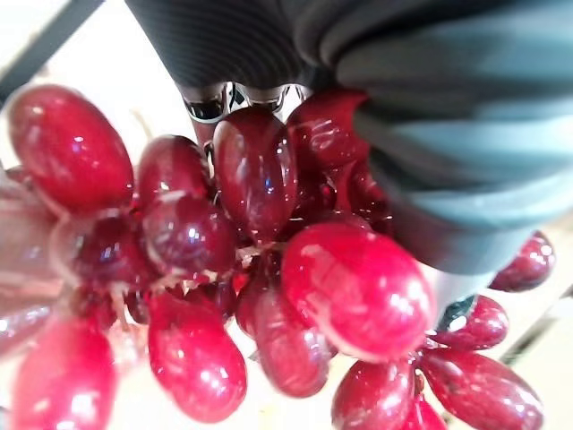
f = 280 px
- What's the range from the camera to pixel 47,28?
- It's 11 centimeters away.
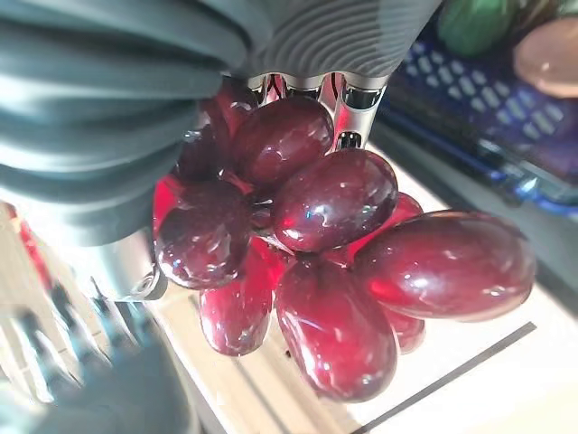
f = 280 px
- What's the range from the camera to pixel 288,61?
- It's 7 centimeters away.
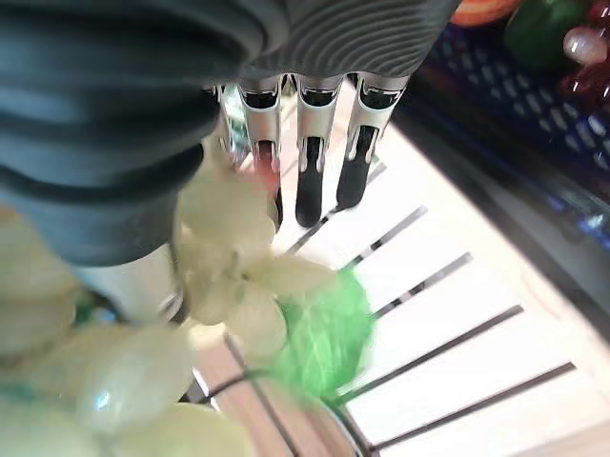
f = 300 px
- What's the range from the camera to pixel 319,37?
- It's 7 centimeters away.
